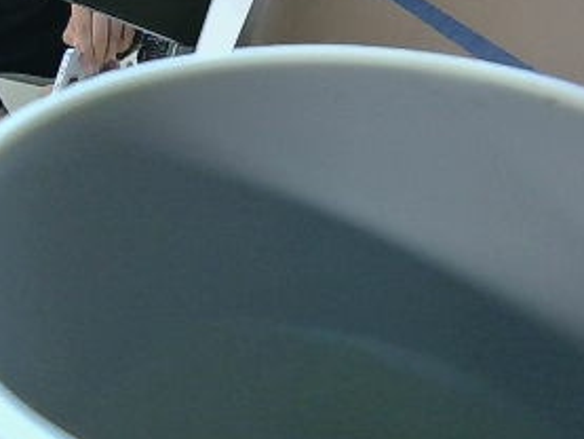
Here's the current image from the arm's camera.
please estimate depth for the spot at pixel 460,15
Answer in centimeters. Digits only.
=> 49.5
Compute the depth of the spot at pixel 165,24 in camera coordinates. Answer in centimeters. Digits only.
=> 68.9
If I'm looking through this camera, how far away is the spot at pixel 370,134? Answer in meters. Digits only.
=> 0.136
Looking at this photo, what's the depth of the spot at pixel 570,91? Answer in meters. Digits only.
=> 0.129
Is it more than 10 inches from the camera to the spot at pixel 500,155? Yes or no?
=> no
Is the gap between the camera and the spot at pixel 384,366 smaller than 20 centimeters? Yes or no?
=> yes
